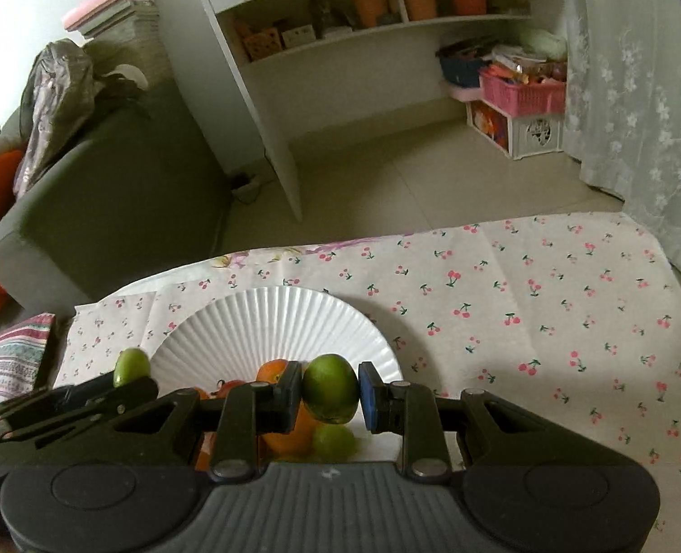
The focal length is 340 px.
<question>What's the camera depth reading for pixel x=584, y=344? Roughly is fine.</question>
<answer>Estimated at 211 millimetres.</answer>
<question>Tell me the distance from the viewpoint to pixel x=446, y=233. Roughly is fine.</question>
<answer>323 millimetres, roughly.</answer>
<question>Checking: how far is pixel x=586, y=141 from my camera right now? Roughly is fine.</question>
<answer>Somewhere near 684 millimetres.</answer>
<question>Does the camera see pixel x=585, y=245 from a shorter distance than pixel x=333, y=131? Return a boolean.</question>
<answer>True</answer>
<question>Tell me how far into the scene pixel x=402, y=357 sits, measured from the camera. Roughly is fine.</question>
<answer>Maybe 255 millimetres.</answer>
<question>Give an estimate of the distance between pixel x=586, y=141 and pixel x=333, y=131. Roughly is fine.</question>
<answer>It's about 859 millimetres.</answer>
